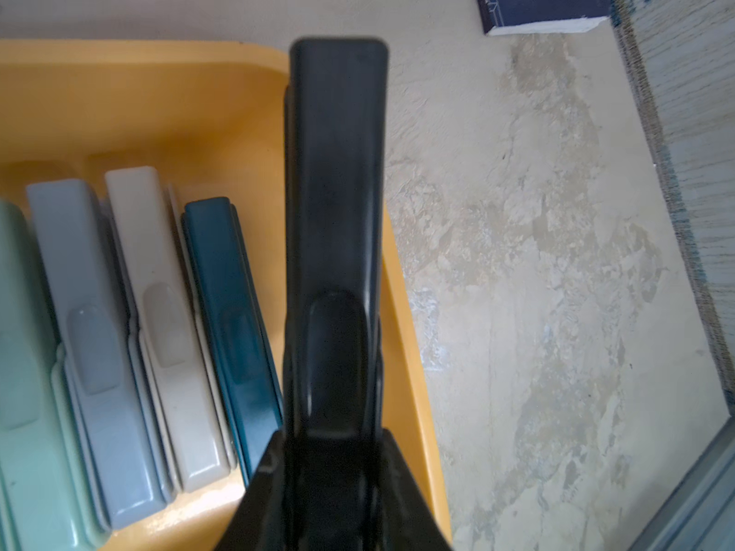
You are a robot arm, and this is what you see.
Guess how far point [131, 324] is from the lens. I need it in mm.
121 mm.
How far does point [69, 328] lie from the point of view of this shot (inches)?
4.3 in.
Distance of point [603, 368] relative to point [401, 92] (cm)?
27.9 cm.
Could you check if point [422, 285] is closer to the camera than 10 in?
Yes.
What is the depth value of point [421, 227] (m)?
0.219 m.
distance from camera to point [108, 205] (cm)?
12.2 cm.
